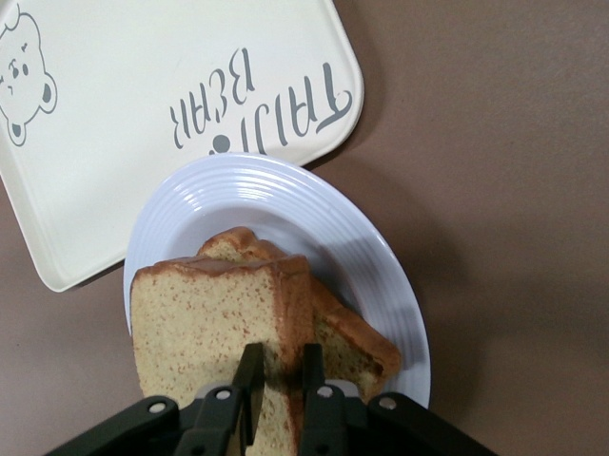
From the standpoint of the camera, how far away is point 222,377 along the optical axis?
18.0 centimetres

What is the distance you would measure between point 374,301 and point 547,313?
3.19 inches

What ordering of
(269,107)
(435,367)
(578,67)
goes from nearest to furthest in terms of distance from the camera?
(578,67) → (435,367) → (269,107)

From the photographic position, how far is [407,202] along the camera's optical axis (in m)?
0.195

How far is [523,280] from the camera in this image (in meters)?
0.174

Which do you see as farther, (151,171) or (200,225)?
(151,171)

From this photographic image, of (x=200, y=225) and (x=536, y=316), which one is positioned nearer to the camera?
(x=536, y=316)

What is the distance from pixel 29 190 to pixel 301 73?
1.090 feet

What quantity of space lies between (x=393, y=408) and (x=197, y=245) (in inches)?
6.96

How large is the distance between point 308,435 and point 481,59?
17.1 centimetres

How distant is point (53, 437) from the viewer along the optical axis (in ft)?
1.468

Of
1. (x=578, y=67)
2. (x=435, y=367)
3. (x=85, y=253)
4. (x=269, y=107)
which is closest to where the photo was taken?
(x=578, y=67)

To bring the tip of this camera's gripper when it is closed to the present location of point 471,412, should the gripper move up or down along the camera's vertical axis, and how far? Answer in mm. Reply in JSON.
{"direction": "down", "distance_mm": 39}

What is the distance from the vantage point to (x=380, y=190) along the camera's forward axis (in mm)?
201

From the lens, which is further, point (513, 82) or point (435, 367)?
point (435, 367)

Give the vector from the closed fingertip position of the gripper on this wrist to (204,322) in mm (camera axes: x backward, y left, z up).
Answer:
(-21, 41, 13)

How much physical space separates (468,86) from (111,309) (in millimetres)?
341

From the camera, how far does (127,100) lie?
282mm

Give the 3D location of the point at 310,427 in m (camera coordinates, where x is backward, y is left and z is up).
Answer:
(-0.095, -0.001, -0.051)

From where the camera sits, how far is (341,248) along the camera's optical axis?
0.599 ft

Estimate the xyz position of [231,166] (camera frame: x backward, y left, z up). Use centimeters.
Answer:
(-20.6, 4.2, 3.5)

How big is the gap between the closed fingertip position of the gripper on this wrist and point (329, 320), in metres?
0.031

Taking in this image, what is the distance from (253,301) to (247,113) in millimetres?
127

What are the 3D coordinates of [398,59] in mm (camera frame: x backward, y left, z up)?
(-185, -46, 86)

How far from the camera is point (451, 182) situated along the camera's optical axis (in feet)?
0.600

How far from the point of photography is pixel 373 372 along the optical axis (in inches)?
6.57

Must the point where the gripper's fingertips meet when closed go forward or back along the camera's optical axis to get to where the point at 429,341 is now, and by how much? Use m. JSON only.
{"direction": "forward", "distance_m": 0.037}
